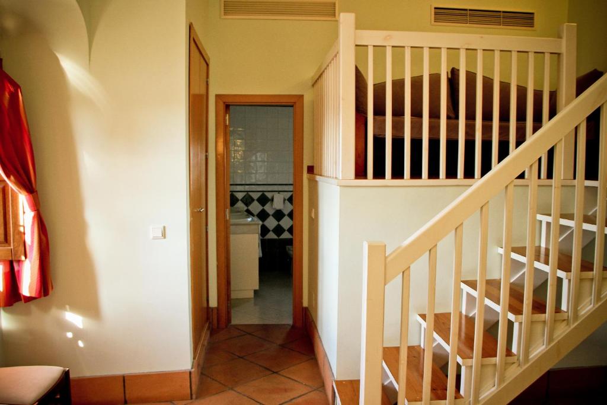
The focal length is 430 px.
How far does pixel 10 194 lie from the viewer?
96.2 inches

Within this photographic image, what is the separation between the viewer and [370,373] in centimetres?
172

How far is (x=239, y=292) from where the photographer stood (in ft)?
15.5

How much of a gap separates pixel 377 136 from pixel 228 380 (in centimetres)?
201

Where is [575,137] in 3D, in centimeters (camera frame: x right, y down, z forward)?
(172, -41, 269)

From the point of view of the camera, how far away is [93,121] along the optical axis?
2.60m

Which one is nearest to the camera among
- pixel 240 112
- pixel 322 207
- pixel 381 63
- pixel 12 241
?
pixel 12 241

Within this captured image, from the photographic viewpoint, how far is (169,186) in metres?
2.67

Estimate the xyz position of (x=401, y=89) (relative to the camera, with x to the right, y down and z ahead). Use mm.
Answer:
(743, -853, 3225)

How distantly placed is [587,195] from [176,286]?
261cm

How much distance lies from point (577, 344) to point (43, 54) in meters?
3.26

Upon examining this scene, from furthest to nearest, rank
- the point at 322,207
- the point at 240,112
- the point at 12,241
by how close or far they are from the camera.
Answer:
the point at 240,112
the point at 322,207
the point at 12,241

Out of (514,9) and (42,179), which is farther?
(514,9)

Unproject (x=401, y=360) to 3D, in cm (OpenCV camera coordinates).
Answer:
(40, 64, 173)

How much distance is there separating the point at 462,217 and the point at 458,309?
1.23ft

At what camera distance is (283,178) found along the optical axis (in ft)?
20.1

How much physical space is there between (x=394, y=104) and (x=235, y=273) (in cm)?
253

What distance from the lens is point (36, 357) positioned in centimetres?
267

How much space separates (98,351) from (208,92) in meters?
2.25

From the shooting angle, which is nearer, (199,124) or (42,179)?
(42,179)

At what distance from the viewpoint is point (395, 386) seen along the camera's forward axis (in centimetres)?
228

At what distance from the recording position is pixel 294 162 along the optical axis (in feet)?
12.8

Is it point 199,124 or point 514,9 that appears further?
point 514,9
